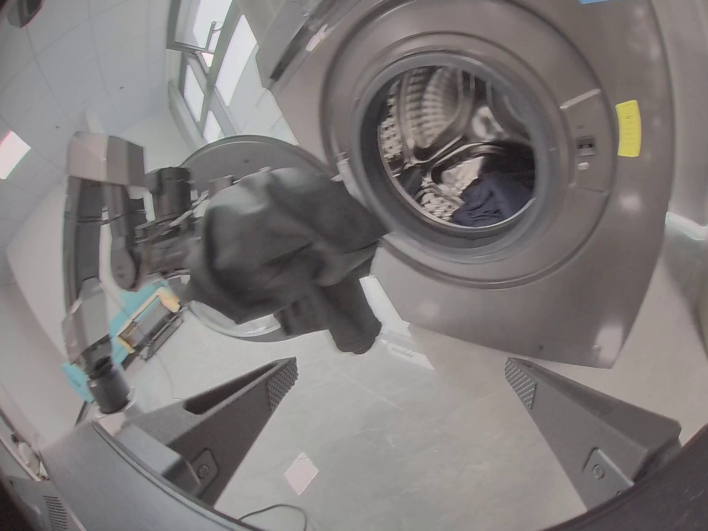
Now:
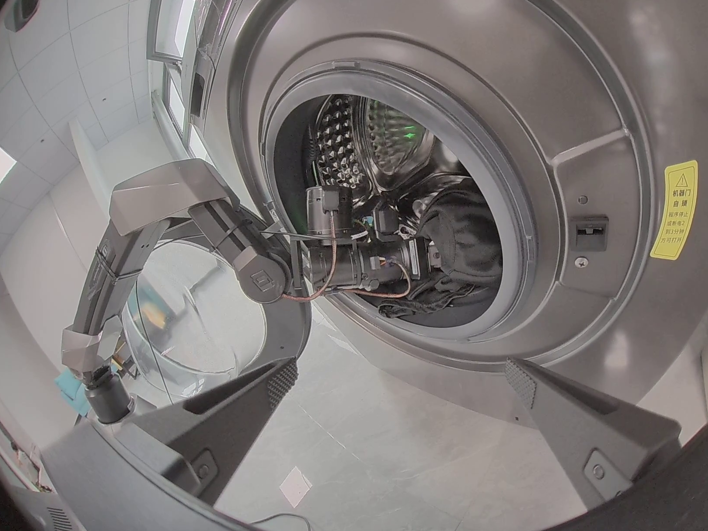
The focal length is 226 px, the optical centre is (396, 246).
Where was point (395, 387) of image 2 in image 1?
[424, 338]
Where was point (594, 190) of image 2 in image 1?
[584, 121]
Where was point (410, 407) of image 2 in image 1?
[440, 354]
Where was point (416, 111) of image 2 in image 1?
[492, 78]
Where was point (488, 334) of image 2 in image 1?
[524, 242]
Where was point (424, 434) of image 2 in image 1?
[455, 376]
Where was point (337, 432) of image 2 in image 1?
[369, 383]
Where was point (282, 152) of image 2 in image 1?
[370, 106]
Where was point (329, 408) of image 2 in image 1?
[360, 363]
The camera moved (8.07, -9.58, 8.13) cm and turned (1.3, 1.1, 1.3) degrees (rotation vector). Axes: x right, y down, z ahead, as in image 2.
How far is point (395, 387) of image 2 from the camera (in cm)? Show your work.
In image 1: (424, 338)
Lens distortion: too large to triangulate
Depth by eye ≈ 55.5 cm
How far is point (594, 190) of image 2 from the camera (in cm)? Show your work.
In image 1: (584, 121)
Lens distortion: too large to triangulate
Depth by eye ≈ 9.0 cm
